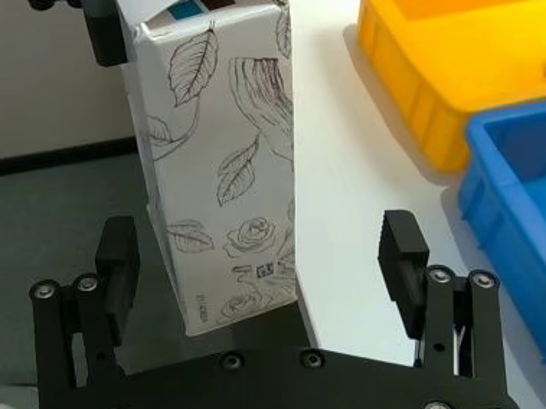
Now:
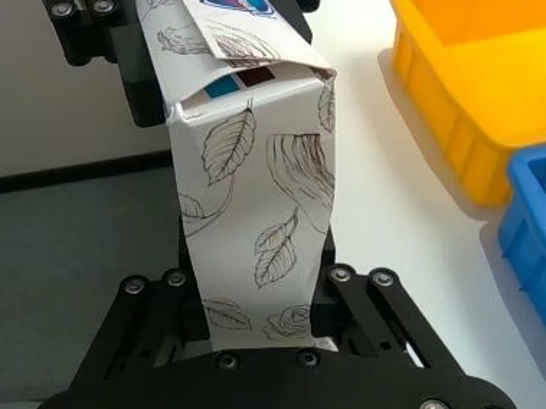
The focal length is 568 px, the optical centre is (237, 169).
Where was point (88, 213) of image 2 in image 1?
[58, 200]
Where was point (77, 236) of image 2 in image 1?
[46, 223]
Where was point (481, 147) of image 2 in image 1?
[441, 113]
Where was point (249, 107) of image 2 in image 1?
[212, 27]
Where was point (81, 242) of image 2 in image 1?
[51, 228]
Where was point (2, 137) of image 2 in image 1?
out of view
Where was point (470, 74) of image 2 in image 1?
[432, 47]
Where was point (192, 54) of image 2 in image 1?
out of view
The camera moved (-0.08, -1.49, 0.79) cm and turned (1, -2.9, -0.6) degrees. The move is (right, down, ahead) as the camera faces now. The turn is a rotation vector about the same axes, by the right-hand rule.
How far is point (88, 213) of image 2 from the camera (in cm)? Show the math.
Same point in image 1: (58, 200)
Lens distortion: small
Without the rotation = (58, 200) rotated by (-1, 2.9, 0.6) degrees = (89, 208)
Disparity in y = 208 - 213 = -5 px, too small to triangulate
Depth ≈ 140.4 cm
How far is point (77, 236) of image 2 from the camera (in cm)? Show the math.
Same point in image 1: (46, 223)
Lens distortion: small
Without the rotation = (46, 223) rotated by (-1, 2.9, 0.6) degrees = (77, 230)
Disparity in y = 230 - 236 = -6 px, too small to triangulate
Depth ≈ 136.3 cm
